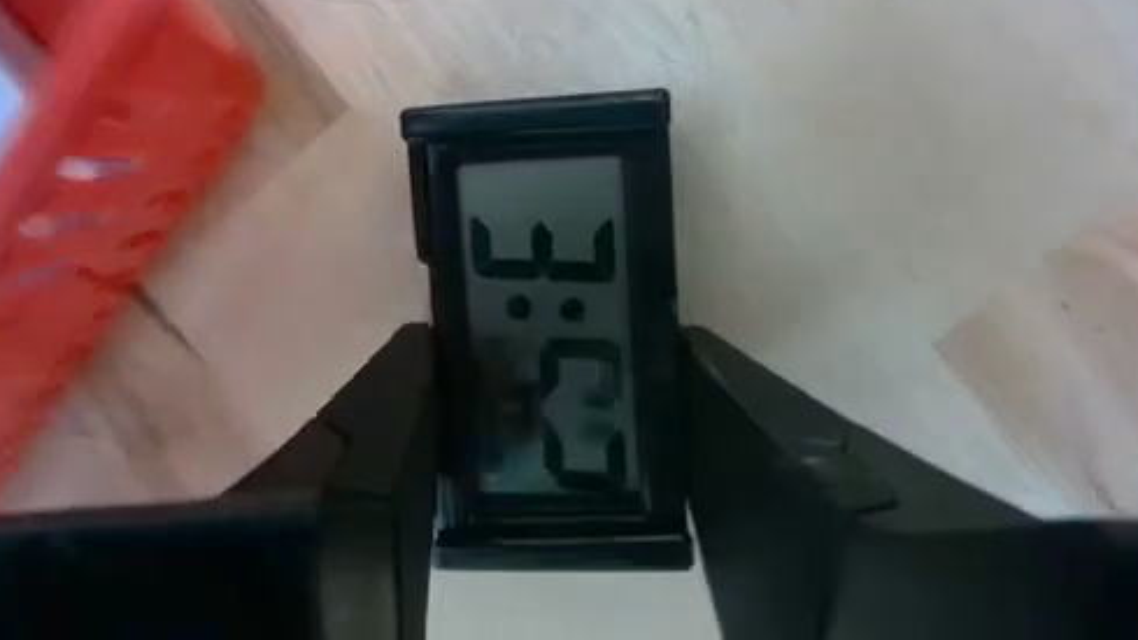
**How big is the black clock at (x=541, y=182) along its longest side?**
~6 cm.

**Is the black clock at (x=541, y=182)'s width under 1.6 cm?**
No.

